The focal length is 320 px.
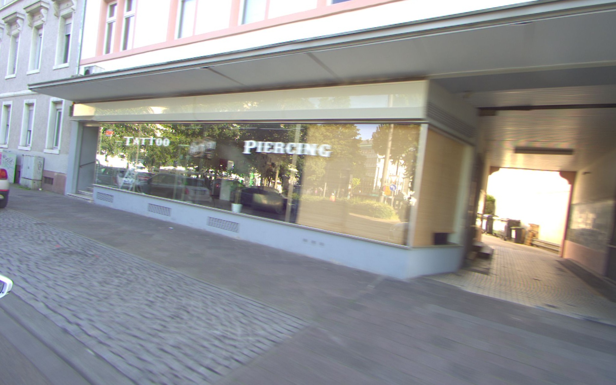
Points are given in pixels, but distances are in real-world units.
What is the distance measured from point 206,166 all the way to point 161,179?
284 cm

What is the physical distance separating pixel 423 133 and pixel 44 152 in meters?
16.0

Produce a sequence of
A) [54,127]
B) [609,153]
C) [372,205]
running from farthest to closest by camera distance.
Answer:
[54,127] → [609,153] → [372,205]

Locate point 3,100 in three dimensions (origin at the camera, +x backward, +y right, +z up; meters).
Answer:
(-16.65, -16.11, 5.10)

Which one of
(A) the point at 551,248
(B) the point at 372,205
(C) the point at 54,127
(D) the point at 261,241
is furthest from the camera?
(A) the point at 551,248

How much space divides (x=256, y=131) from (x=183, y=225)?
19.4 feet

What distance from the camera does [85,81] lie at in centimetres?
925

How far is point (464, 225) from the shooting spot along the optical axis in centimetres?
702

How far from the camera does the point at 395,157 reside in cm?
594

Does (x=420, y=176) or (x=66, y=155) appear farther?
(x=66, y=155)

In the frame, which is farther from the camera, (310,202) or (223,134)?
(223,134)

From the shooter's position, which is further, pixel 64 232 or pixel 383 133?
pixel 64 232

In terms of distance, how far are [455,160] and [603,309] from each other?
11.5 ft

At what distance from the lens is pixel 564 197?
15.3 meters

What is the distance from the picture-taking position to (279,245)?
7135 millimetres

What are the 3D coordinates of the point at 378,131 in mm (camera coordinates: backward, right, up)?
(-6206, 1346, 1324)

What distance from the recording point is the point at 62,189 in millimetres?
12811

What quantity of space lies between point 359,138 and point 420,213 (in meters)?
1.84

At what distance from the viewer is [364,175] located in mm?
6193

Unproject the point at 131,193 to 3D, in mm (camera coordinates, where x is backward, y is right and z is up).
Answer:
(-10316, -5814, 226)

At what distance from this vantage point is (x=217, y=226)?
8.18 m

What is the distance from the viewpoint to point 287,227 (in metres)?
7.04

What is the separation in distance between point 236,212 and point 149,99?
452cm
